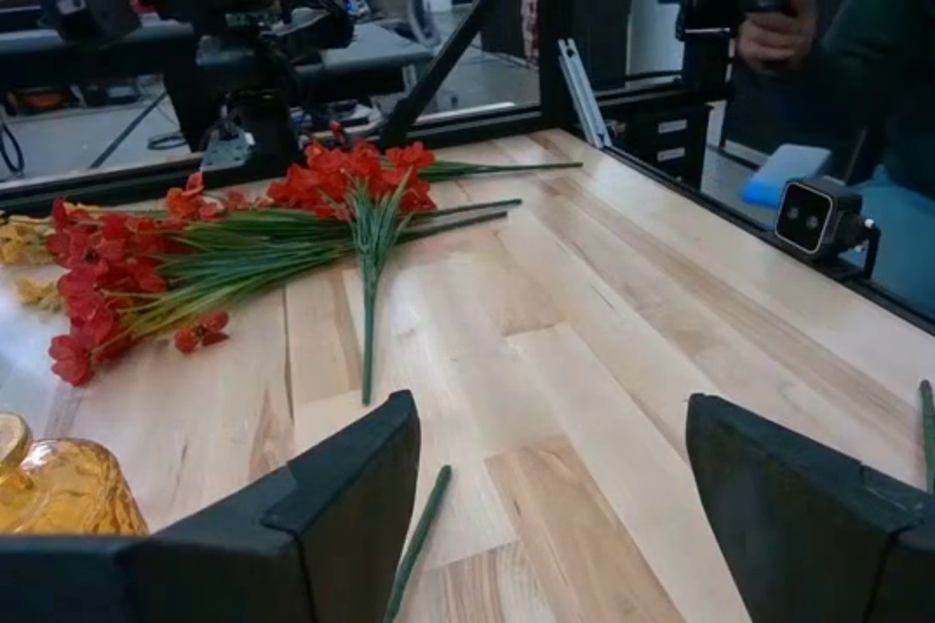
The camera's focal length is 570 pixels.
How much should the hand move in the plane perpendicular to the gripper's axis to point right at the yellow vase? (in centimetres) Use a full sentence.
To line the gripper up with the yellow vase, it should move 14.9 cm left and 4.6 cm down.

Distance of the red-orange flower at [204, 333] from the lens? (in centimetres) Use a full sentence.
The camera sees the red-orange flower at [204, 333] at a depth of 37.3 cm.

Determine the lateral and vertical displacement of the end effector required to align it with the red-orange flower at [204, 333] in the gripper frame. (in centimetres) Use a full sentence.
To line the gripper up with the red-orange flower at [204, 333] in its own frame, it should move 21.1 cm left and 8.1 cm down.

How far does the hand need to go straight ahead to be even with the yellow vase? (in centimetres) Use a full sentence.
Depth-wise, along the approach, the yellow vase lies in front of the fingers by 3.8 cm.

